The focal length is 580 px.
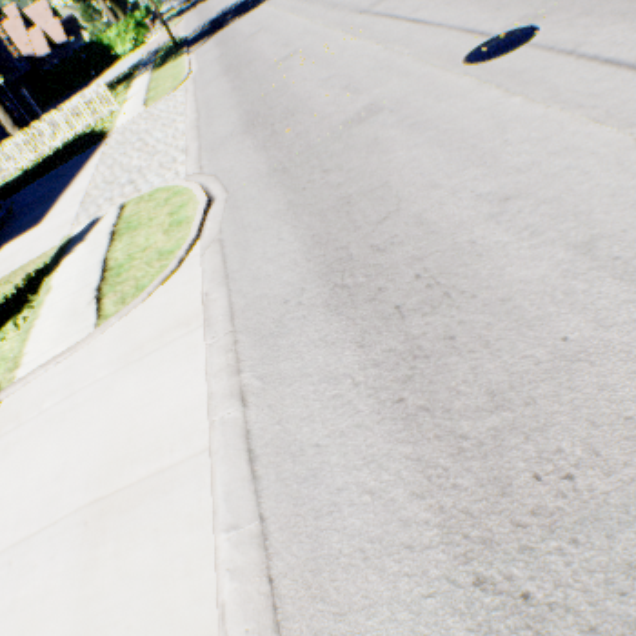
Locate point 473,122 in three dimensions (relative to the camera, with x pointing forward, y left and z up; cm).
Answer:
(777, -194, 244)

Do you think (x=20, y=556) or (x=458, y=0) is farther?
(x=458, y=0)

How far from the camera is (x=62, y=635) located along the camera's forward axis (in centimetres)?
392

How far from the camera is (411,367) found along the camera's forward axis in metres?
4.66

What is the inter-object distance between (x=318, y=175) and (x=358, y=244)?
257 centimetres

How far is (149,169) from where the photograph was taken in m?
14.0

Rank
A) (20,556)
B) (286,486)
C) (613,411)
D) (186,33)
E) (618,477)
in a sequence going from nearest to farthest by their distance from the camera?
(618,477) < (613,411) < (286,486) < (20,556) < (186,33)

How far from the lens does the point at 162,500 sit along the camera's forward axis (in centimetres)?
465

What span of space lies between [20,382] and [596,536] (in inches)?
287

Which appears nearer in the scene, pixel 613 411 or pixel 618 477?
pixel 618 477

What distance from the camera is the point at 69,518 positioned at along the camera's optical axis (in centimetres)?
495

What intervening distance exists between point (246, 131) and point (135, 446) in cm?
892

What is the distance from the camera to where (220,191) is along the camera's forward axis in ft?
34.3

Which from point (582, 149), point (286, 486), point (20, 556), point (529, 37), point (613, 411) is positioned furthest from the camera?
point (529, 37)

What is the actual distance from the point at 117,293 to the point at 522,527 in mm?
6970

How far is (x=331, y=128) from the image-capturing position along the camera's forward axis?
33.7 ft

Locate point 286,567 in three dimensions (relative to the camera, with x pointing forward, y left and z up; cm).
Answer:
(367, 21, -164)

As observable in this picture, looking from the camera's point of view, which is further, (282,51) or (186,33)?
(186,33)

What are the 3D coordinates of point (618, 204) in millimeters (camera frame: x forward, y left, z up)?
(5157, -2504, 927)

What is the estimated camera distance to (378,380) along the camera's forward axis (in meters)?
4.70

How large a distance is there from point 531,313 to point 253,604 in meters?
2.92

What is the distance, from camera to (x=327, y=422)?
4.57m

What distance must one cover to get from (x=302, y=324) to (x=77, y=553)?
2.91 meters
